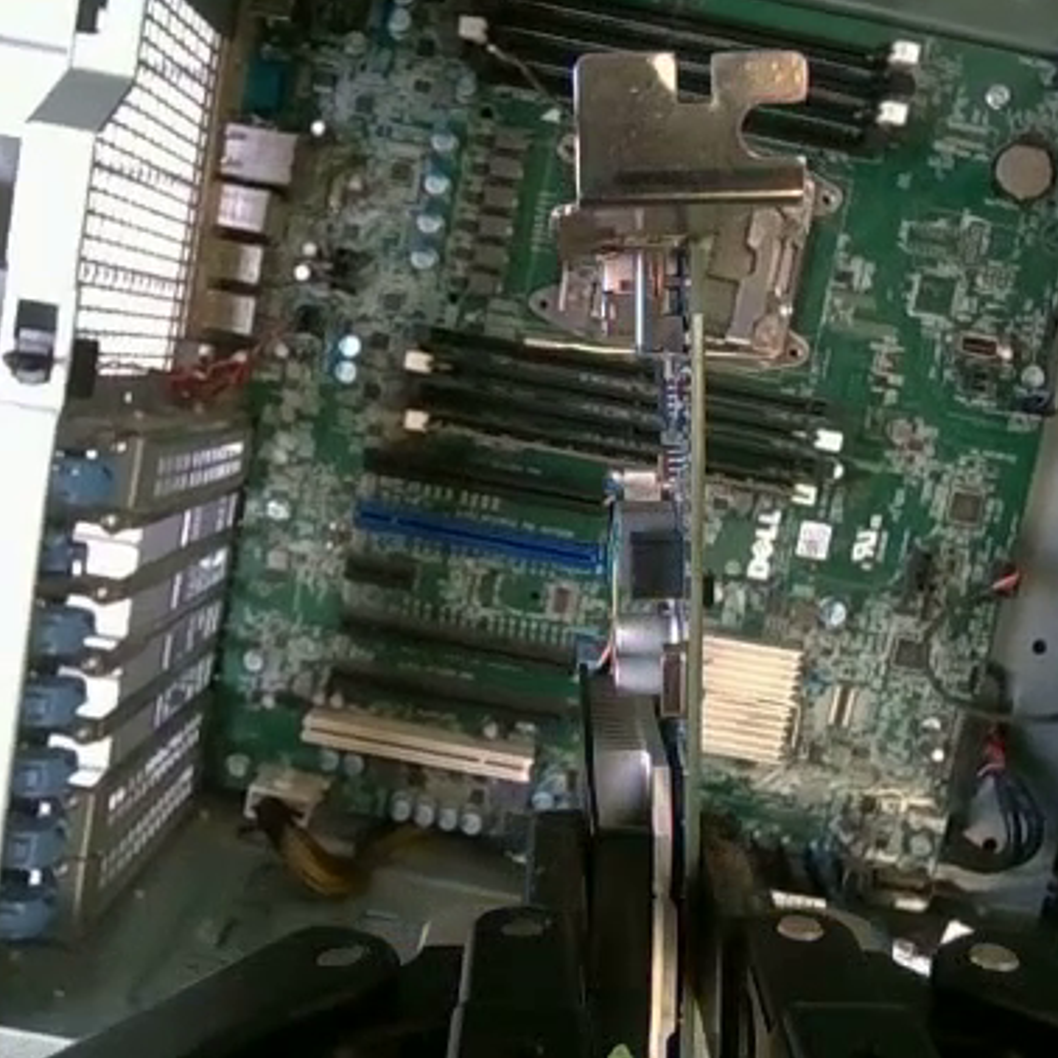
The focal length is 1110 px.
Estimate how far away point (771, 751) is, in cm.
41.5
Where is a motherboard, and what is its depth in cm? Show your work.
Pixel: (449, 398)
Edges: (251, 352), (1029, 484)
Apparent size = sqrt((1029 - 251)^2 + (484 - 352)^2) = 789 px
Real size ≈ 28.9 cm
Distance from the camera = focal length * real size / apparent size = 1110 * 28.9 / 789 = 40.7 cm
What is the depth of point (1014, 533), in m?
0.411
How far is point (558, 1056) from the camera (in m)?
0.088
